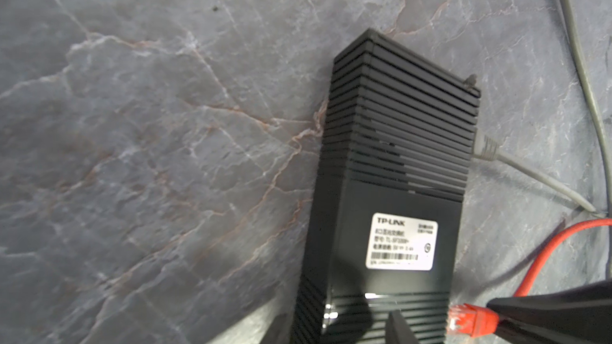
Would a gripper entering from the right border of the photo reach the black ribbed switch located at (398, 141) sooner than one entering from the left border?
yes
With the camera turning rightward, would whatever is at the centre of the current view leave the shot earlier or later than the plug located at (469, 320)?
earlier
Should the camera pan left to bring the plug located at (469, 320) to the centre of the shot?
no
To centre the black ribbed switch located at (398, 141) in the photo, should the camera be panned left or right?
right
